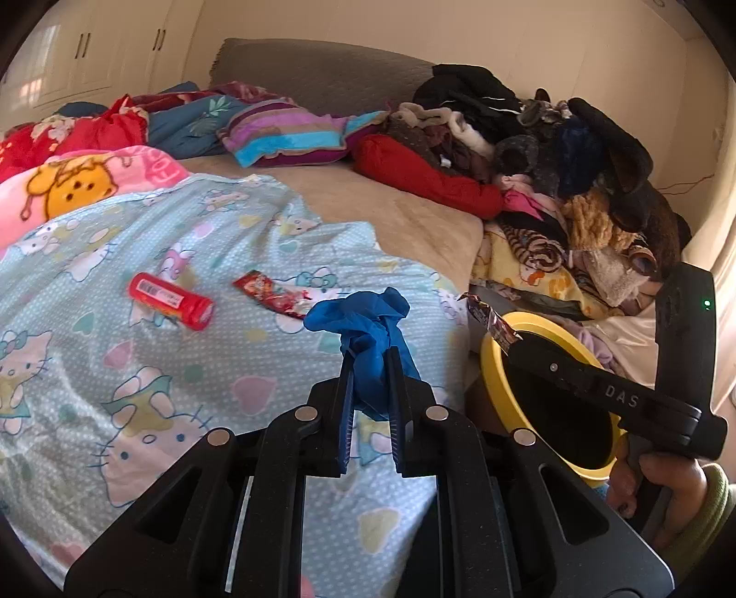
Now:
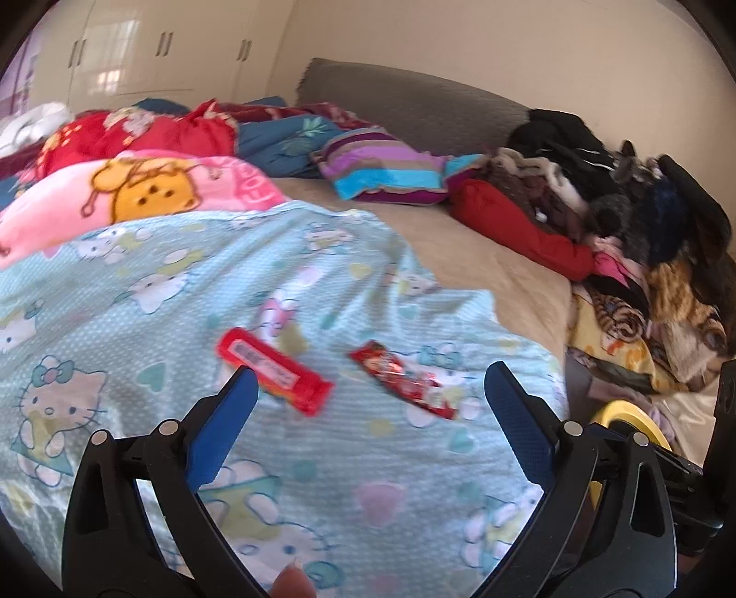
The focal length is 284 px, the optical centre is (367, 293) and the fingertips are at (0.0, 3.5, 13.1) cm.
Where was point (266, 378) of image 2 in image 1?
[161, 303]
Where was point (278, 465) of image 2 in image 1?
[174, 371]
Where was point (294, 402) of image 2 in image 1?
[183, 318]
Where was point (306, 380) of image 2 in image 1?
[189, 299]
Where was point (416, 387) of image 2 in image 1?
[287, 300]
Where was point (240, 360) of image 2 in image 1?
[144, 294]
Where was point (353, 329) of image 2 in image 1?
[239, 265]
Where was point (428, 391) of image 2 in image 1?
[298, 303]
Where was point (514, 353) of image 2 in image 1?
[393, 271]
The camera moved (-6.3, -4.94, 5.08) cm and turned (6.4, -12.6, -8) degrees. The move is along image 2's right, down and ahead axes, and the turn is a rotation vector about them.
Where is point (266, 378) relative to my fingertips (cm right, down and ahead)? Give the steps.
In image 1: (161, 303)
Lens distortion: too large to triangulate
Depth ~ 18.8 cm
Right of the camera ~ -7.2 cm
Down from the camera ~ 6.1 cm
Offset = (right, down, depth) - fingertips = (-7.2, 6.1, 18.8) - (0.0, 3.5, 13.1) = (-7.2, 2.6, 5.7) cm
If I closed now, would that point be between the fingertips? no
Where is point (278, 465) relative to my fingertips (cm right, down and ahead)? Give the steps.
In image 1: (174, 371)
Lens distortion: too large to triangulate
Depth ~ 15.7 cm
Right of the camera ~ -5.9 cm
Down from the camera ~ 11.5 cm
Offset = (right, down, depth) - fingertips = (-5.9, 11.5, 15.7) - (0.0, 3.5, 13.1) = (-5.9, 8.0, 2.6) cm
If I closed now, would that point be between the fingertips? no
